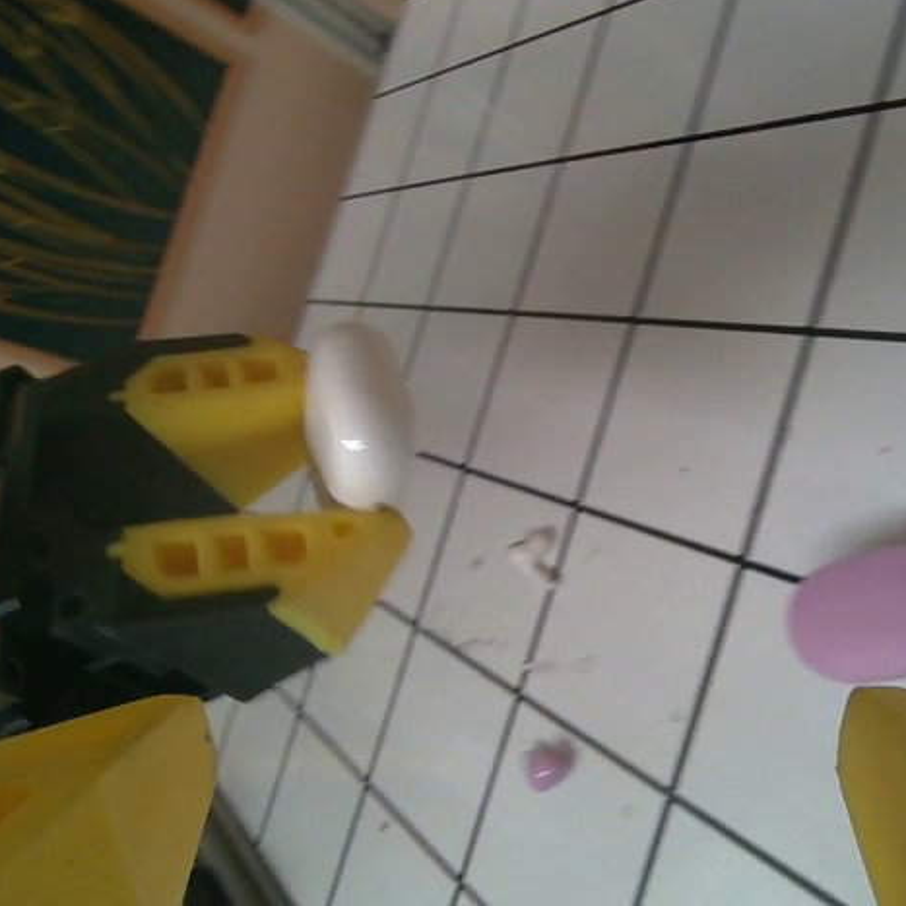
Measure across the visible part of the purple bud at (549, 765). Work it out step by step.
Physical span ≈ 2.3 cm
Opposite edges: (527, 767), (573, 763)
Apparent span = √((573 - 527)² + (767 - 763)²) = 46 px
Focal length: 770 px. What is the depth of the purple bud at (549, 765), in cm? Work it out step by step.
Depth = focal length · physical span / apparent span = 770 · 2.3 / 46 = 38.5 cm
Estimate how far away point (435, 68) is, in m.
0.63
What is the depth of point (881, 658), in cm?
24.5
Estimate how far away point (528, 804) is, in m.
0.37
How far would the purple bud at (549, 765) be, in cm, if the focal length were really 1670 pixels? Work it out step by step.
Depth = focal length · physical span / apparent span = 1670 · 2.3 / 46 = 83.5 cm
